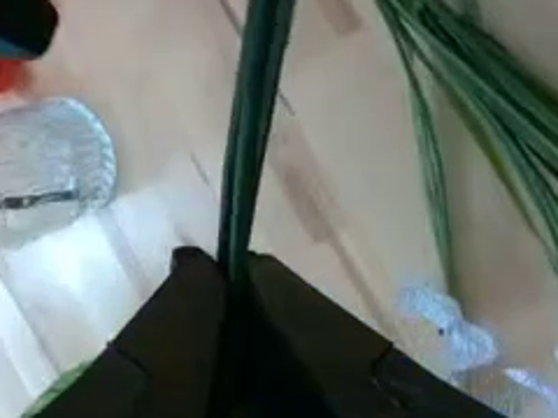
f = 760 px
Input: delta depth point 105,124 vs point 382,282? I need it in millimeters.
Output: 47
Input: what depth is point 380,89 at
I need it in millimeters.
Output: 280
Input: Estimate the distance from the camera to point 473,128. I need it in millimeters.
Output: 263
Input: Quick one: depth of point 249,291? I need it in millimeters.
Output: 93
Input: Camera-wise, point 447,45 or point 33,323, which is closer?
Output: point 447,45
Input: Determine the distance from point 380,89 to point 249,291. I need it in millimeters.
Output: 198
